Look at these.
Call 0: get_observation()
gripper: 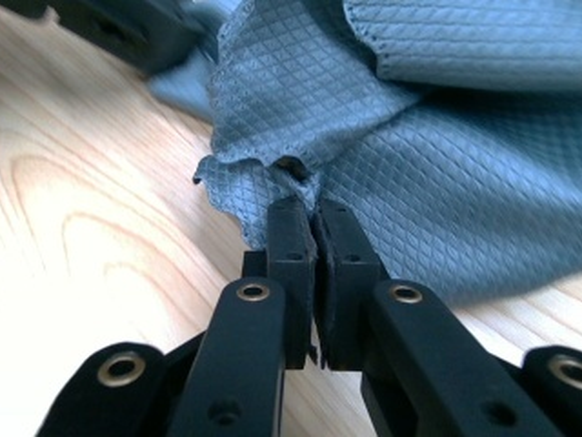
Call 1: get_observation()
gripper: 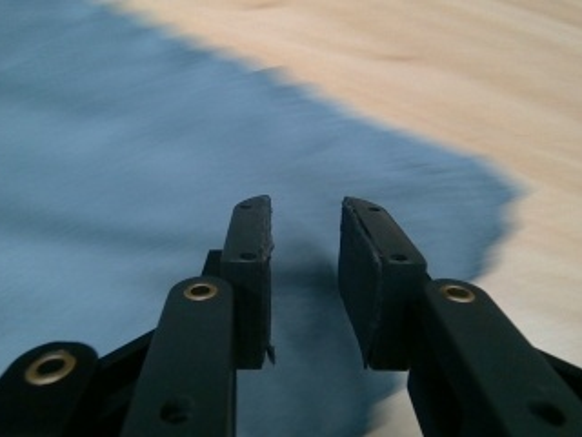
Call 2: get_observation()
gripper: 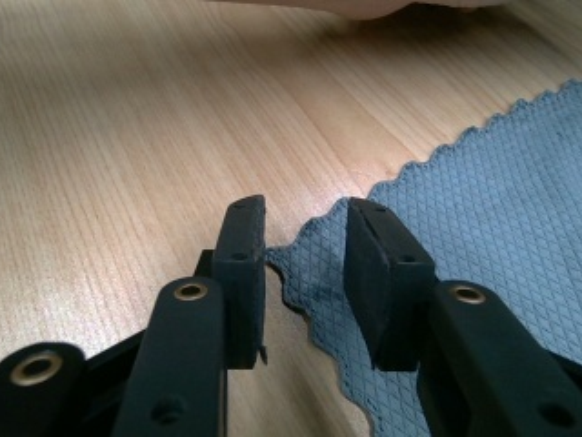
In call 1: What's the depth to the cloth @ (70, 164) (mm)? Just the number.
133
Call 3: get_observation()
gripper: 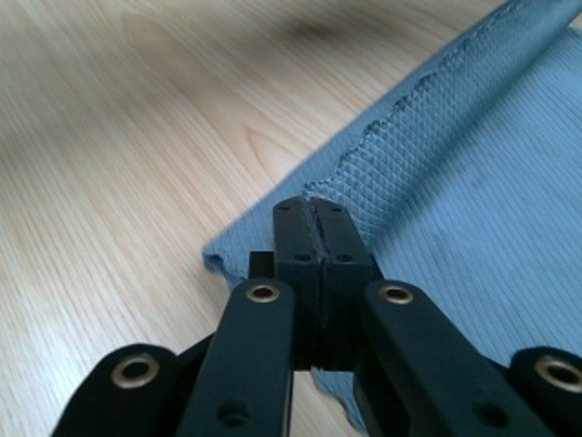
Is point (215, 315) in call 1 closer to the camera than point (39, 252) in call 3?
Yes.
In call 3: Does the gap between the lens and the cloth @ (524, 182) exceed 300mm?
No.
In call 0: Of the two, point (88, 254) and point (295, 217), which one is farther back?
point (88, 254)
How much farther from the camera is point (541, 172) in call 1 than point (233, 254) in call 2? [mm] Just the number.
66
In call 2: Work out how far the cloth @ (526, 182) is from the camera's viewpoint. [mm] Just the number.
133
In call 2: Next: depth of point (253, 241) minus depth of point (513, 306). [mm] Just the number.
-33
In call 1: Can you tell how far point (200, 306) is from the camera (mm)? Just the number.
65
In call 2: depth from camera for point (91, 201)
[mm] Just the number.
118
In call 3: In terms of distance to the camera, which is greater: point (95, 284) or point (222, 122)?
point (222, 122)
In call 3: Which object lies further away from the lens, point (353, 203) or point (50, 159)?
point (50, 159)
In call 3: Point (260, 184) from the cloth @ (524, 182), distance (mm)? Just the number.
103
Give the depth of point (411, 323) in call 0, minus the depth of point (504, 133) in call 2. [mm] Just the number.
-82
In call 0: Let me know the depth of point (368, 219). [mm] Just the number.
94
